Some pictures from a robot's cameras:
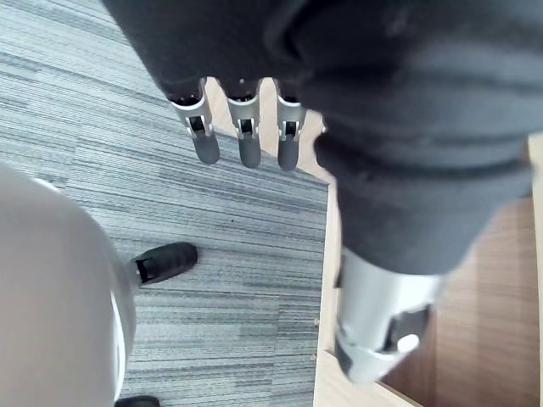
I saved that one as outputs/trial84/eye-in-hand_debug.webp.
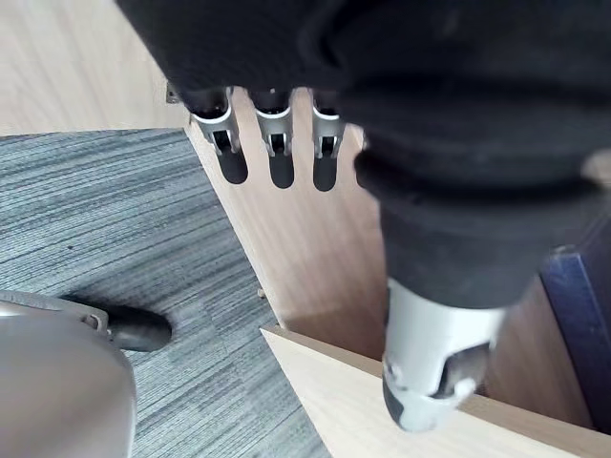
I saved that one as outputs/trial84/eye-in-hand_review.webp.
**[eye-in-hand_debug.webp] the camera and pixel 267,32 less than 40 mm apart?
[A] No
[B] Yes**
A

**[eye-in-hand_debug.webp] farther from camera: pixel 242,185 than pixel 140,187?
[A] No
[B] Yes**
B

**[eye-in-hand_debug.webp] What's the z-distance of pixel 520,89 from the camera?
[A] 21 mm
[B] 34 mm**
B

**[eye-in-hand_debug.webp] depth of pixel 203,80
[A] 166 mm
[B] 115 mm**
B

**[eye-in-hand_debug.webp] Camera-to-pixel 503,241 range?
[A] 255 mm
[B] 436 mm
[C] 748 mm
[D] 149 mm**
B

